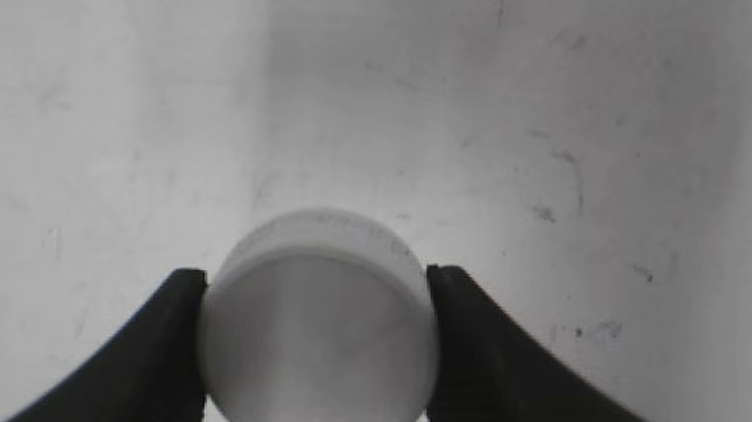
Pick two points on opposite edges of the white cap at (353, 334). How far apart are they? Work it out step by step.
Real size ~ 3.8 cm
Opposite edges: (199, 334), (436, 334)
Size in pixels = 436 - 199 = 237 px
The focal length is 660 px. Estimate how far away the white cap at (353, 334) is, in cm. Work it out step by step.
Distance from the camera = focal length * real size / size in pixels = 660 * 3.8 / 237 = 10.6 cm
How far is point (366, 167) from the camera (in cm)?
15.8
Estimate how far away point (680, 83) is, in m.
0.145
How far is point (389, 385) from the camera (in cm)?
10.7
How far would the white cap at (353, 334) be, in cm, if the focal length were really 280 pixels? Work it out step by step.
Distance from the camera = focal length * real size / size in pixels = 280 * 3.8 / 237 = 4.5 cm
